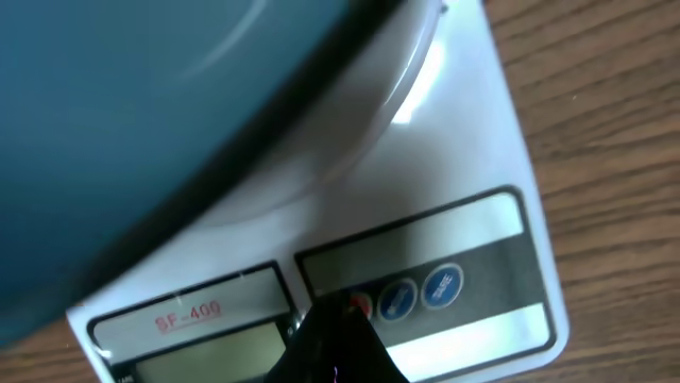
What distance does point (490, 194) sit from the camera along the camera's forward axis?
97 millimetres

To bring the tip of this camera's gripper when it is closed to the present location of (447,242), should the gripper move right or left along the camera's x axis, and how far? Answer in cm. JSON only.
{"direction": "right", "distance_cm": 3.2}

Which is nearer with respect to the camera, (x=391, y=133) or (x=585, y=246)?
(x=391, y=133)

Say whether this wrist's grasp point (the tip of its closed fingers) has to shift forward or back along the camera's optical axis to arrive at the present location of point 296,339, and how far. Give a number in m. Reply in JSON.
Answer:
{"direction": "back", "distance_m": 0.027}

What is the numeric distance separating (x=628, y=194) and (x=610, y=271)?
0.027m

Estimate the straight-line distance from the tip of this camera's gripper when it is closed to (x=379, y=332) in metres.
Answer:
0.020

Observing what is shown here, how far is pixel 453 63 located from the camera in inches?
3.71

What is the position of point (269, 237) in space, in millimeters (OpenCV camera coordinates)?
(-21, 13, 102)

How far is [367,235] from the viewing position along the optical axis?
0.332 ft

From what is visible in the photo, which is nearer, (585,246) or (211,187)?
(211,187)

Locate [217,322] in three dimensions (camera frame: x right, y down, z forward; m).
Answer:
(-0.039, 0.041, 0.109)

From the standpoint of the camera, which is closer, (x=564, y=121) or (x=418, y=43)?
(x=418, y=43)

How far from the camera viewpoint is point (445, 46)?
0.094 meters

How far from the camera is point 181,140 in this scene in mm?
98

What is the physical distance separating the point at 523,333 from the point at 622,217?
5.3 cm

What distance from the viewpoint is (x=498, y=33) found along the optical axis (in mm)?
113

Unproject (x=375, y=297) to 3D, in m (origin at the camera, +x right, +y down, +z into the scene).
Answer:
(0.010, 0.032, 0.105)

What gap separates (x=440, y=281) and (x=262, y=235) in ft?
0.179

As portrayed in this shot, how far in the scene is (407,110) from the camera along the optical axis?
0.096 meters

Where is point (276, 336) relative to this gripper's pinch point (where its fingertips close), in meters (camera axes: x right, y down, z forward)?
(-0.019, 0.012, 0.014)

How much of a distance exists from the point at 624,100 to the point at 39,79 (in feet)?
0.600

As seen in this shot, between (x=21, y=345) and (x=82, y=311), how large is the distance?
0.058 metres

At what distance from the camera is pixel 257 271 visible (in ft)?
0.343

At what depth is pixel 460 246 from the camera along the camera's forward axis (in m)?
0.101

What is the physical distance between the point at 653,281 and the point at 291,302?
0.123 meters
